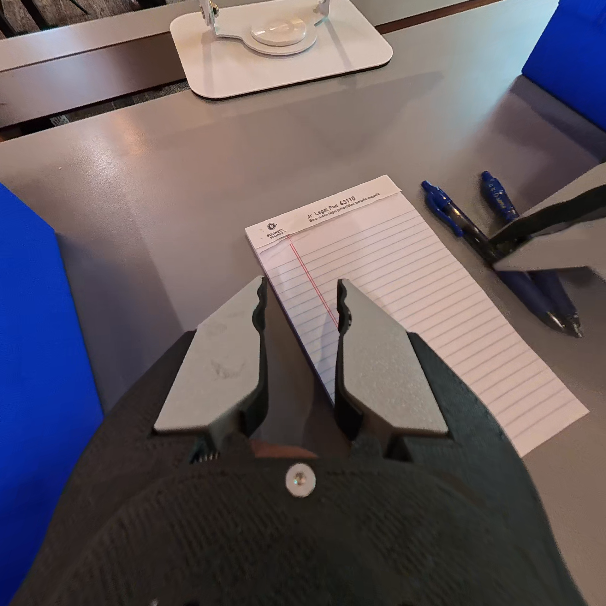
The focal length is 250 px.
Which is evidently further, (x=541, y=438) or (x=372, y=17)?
(x=372, y=17)

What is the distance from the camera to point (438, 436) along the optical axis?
62 mm

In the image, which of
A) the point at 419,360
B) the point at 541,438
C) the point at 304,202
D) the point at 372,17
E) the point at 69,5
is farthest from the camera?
the point at 69,5

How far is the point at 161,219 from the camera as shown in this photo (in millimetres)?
197

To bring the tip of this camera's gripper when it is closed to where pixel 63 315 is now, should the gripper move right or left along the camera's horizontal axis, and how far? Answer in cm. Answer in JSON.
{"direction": "left", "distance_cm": 14.1}

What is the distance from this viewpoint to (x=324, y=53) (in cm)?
28.0

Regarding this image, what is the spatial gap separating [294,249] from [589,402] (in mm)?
205

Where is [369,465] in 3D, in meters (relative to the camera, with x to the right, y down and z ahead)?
(0.014, 0.033, 0.052)

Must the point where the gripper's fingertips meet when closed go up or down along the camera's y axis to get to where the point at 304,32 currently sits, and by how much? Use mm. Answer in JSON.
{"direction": "up", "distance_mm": 284}

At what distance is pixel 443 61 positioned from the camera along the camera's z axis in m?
0.285

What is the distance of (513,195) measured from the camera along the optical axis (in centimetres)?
21.1

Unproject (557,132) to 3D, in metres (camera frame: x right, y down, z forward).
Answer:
(0.243, -0.163, 0.242)

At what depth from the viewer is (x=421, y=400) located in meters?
0.069

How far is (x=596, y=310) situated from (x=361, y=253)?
6.39 inches

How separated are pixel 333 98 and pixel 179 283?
0.239m

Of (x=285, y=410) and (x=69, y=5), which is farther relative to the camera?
(x=69, y=5)

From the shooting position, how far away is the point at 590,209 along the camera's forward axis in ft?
0.509

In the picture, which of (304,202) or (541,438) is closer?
(541,438)

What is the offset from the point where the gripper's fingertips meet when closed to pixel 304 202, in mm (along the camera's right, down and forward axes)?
(1, -67, 53)

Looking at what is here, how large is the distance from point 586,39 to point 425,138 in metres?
0.158

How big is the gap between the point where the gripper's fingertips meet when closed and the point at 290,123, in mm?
180

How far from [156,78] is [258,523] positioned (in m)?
0.379

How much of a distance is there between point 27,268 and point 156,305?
6.3 centimetres

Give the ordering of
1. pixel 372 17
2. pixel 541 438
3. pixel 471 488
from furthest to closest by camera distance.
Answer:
pixel 372 17
pixel 541 438
pixel 471 488

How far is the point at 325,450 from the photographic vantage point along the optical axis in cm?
13.9

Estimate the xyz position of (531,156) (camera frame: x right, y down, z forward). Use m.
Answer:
(0.206, -0.132, 0.229)

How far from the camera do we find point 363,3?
331 mm
